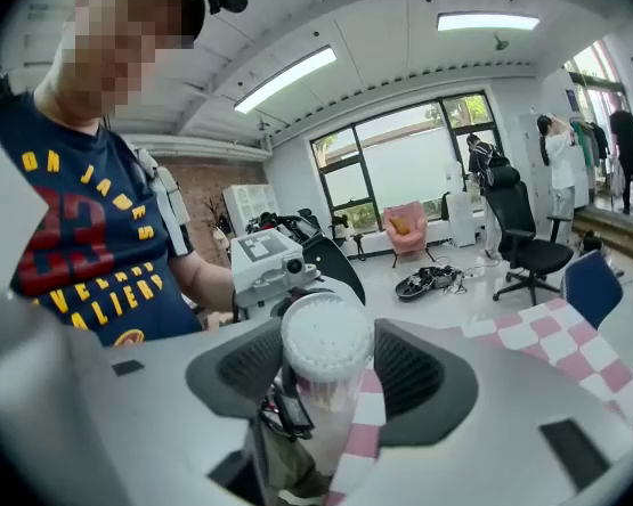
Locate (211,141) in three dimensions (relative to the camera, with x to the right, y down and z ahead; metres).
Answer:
(-1.611, -1.626, 2.072)

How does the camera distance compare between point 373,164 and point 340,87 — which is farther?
point 373,164

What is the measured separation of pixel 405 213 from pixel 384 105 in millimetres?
1920

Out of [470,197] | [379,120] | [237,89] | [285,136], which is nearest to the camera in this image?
[237,89]

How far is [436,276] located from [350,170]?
2.514 m

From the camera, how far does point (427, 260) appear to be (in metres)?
2.255

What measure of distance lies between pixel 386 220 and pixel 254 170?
283.1 cm

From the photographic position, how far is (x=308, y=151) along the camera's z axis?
10.120ft

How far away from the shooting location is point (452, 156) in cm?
220.4

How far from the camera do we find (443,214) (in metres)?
2.489

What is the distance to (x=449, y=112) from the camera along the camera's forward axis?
1881mm

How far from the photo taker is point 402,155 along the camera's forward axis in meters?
2.610

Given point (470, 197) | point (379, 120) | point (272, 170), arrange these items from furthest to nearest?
point (272, 170), point (379, 120), point (470, 197)

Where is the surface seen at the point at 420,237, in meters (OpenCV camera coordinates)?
(1.462, -0.198, 2.176)

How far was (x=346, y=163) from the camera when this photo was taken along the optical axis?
3098 millimetres

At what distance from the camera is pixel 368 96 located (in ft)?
6.972

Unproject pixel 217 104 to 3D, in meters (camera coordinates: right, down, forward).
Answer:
(-1.338, -1.891, 1.606)

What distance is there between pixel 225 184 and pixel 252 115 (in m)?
1.230

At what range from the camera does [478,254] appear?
1.786 metres

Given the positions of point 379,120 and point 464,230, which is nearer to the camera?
point 464,230

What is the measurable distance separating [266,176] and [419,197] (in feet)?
10.678

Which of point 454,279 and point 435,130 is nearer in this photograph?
point 454,279

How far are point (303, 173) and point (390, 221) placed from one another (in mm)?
1956
